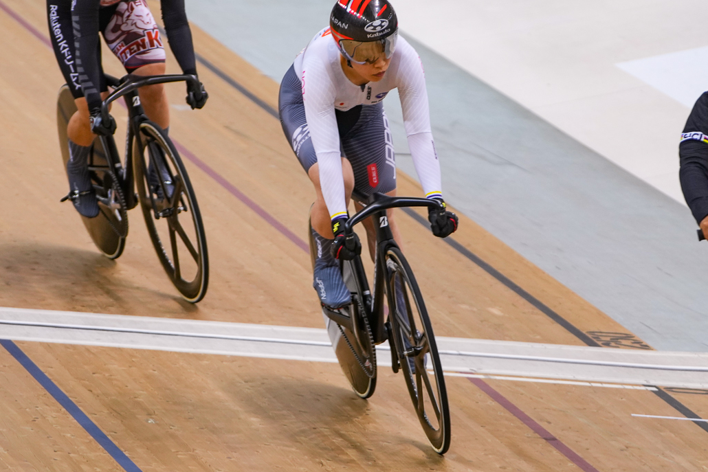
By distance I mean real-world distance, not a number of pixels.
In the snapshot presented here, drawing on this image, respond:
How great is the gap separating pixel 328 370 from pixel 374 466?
1313mm

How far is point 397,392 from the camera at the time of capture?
10.1m

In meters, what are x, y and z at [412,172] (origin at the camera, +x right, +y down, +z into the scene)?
(0.27, -0.29, 13.24)

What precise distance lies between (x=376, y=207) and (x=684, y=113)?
19.7 feet

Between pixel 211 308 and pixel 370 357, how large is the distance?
167 centimetres

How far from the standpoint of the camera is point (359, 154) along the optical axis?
358 inches

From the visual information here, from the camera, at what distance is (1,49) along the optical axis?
14871 millimetres

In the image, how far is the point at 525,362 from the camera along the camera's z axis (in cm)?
1048

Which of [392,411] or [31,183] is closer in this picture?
[392,411]

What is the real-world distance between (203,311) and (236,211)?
155 cm

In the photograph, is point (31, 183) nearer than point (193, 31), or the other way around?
point (31, 183)

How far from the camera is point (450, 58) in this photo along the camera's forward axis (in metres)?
15.5

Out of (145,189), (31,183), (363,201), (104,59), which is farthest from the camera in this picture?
(104,59)

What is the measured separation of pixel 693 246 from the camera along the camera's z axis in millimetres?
12268

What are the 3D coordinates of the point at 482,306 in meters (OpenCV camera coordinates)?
(0.50, 0.27, 11.17)

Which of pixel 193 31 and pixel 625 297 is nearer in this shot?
pixel 625 297

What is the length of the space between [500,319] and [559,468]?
1.86 meters

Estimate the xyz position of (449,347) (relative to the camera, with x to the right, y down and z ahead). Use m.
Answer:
(0.35, 0.41, 10.55)

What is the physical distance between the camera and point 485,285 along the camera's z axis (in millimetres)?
11508

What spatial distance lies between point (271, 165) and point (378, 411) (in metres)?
3.56

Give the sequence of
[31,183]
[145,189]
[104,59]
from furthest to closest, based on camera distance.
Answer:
1. [104,59]
2. [31,183]
3. [145,189]

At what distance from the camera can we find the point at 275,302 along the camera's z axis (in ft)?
36.3

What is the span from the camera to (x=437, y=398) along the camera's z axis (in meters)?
8.65
